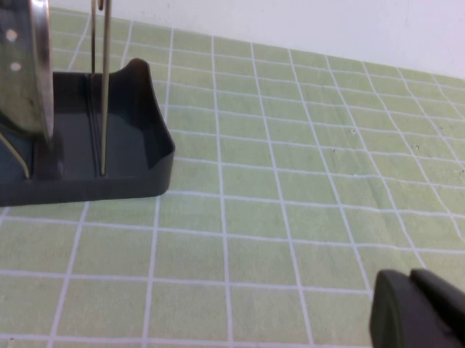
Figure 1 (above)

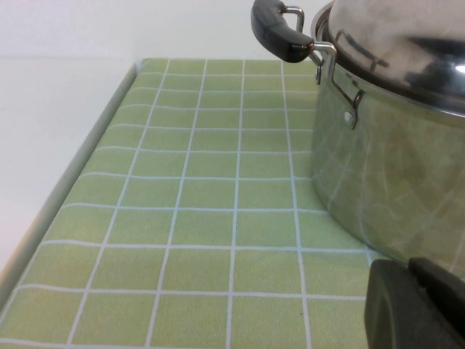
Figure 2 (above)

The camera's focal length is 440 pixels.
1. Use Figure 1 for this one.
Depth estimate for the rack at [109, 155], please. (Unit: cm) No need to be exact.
37 centimetres or so.
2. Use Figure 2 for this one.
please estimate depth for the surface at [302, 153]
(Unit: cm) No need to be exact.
It's roughly 44 centimetres from the lens.
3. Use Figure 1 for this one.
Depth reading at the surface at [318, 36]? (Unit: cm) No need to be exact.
It's about 60 centimetres away.
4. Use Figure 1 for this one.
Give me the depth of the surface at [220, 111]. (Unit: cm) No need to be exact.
46 centimetres.
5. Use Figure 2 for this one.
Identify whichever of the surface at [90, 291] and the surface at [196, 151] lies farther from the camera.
That's the surface at [196, 151].
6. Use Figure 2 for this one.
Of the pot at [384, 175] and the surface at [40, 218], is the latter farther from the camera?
Yes.
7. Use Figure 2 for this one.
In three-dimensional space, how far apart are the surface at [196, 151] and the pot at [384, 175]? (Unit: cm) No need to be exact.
Roughly 21 centimetres in a straight line.
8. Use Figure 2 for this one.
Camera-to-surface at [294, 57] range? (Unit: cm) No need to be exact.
The surface at [294, 57] sits about 25 centimetres away.
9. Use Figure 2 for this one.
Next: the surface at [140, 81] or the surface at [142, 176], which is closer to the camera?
The surface at [142, 176] is closest.
